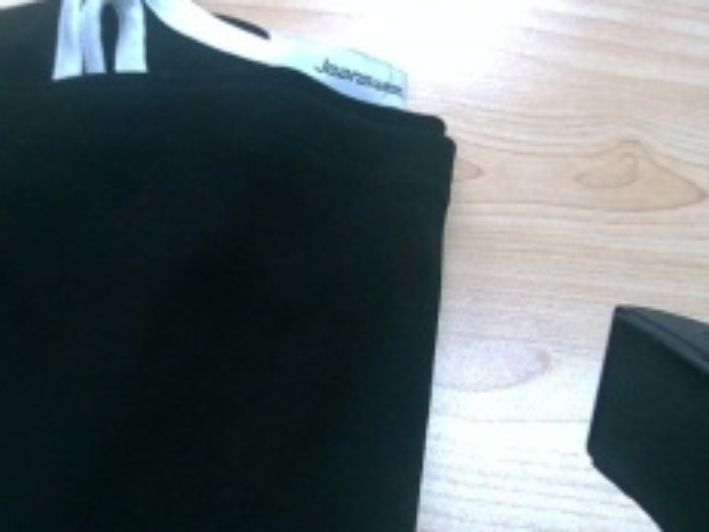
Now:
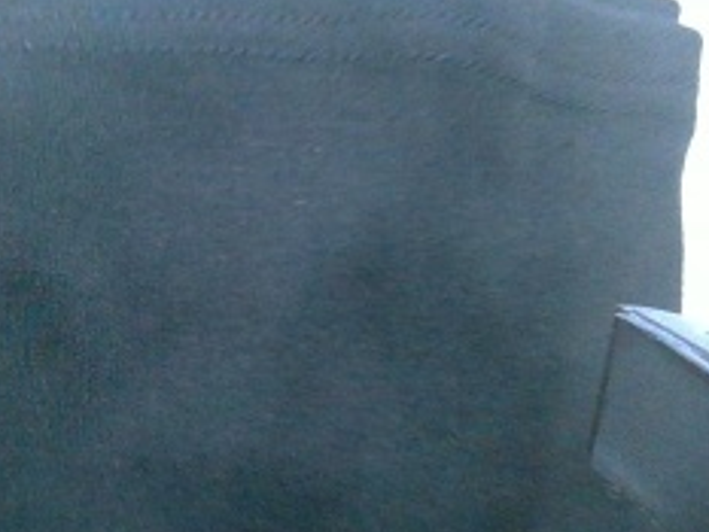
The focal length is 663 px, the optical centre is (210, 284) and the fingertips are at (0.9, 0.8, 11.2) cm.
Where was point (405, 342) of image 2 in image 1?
[232, 316]
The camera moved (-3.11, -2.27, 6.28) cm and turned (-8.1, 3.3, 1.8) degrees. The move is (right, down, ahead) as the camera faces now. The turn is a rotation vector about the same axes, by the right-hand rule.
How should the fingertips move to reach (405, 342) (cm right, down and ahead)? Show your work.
Same point in image 1: (232, 316)
Lens distortion: small
Without the rotation = (232, 316) rotated by (8.1, -3.3, -1.8) degrees = (193, 222)
Disparity in x = 193 - 405 = -212 px
Pixels from centre = 193 - 210 = -17 px
Depth = (focal length * move right - pixels from centre * move ahead) / disparity = (663 * (-3.11) - (-17) * 6.28) / (-212) = (-2061.93 - (-106.76)) / (-212) = -1955.17 / (-212) = 9.2 cm
Right of the camera = (x - centre x) * depth / focal length = (405 - 210) * 9.2 / 663 = 2.7 cm
Down from the camera = (y - centre y) * depth / focal length = (342 - 284) * 9.2 / 663 = 0.8 cm
From the fingertips = (right, down, depth) - fingertips = (2.7, 0.8, 9.2) - (0.9, 0.8, 11.2) = (1.8, 0.0, -2.0) cm
If I closed now, would that point be between the fingertips? yes
